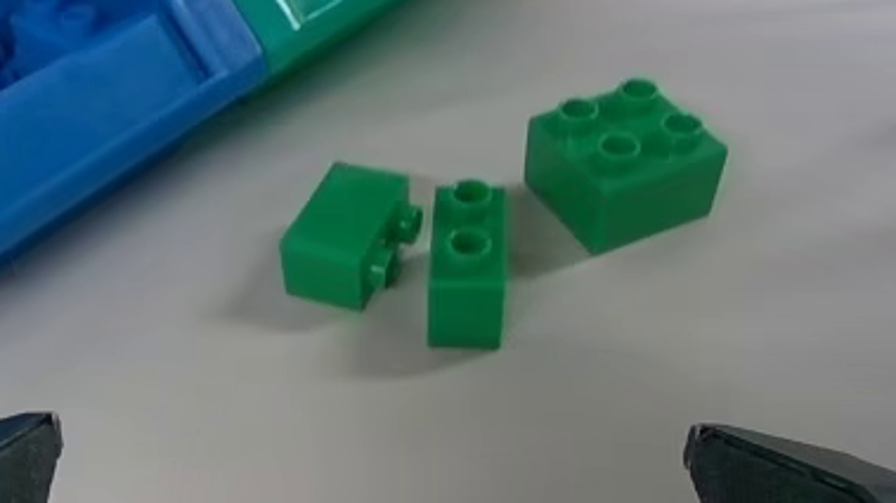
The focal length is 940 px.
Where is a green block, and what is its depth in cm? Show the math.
Location: (627, 166)
Opposite edges: (537, 193), (707, 133)
Apparent size = sqrt((707 - 537)**2 + (193 - 133)**2) = 180 px
True size ~ 3.9 cm
Depth = focal length * true size / apparent size = 940 * 3.9 / 180 = 20.4 cm
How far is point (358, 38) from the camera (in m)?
0.284
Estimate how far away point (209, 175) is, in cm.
25.0
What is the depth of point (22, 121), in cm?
20.4
